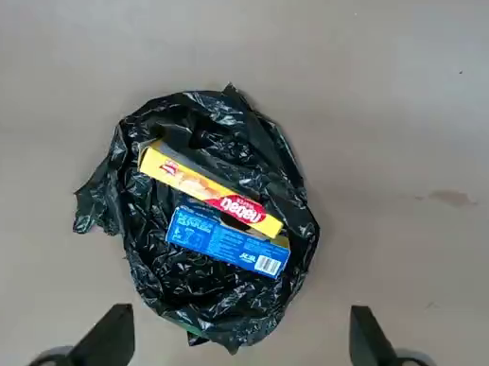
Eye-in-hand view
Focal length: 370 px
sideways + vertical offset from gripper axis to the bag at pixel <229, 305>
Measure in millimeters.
52 to the left; 177 down
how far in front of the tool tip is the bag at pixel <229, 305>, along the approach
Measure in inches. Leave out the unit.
15.5
